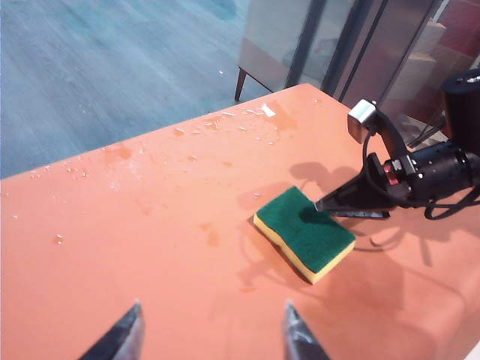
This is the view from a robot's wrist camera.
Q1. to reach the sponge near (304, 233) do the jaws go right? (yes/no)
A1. Yes.

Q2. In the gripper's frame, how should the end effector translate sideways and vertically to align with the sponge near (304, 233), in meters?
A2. It's 0.08 meters to the right and 0.17 meters down.

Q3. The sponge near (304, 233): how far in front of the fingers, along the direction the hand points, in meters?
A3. I'd say 0.26 meters.

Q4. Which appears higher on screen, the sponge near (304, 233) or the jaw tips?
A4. In the image, the sponge near (304, 233) appears higher than the jaw tips.

